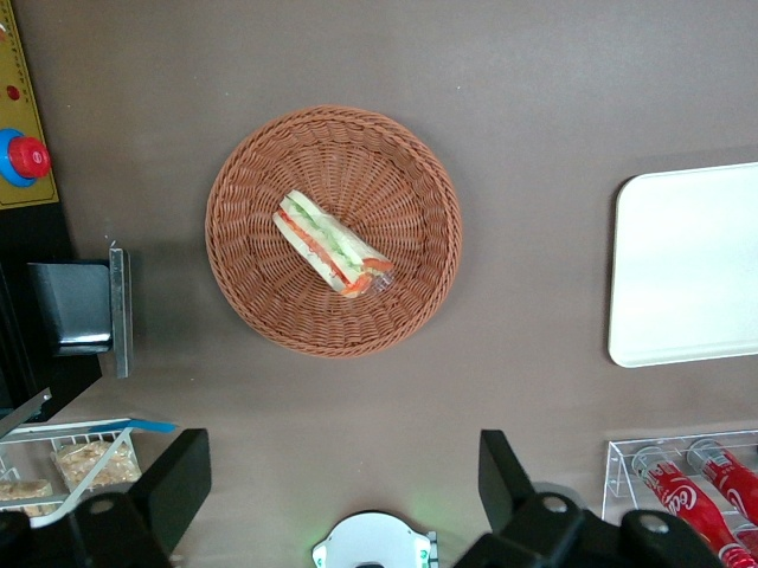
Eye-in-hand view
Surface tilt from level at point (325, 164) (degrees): 2
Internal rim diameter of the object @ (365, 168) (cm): 27
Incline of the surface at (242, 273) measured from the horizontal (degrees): 57
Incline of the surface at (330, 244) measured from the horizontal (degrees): 46
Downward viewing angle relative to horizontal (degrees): 72
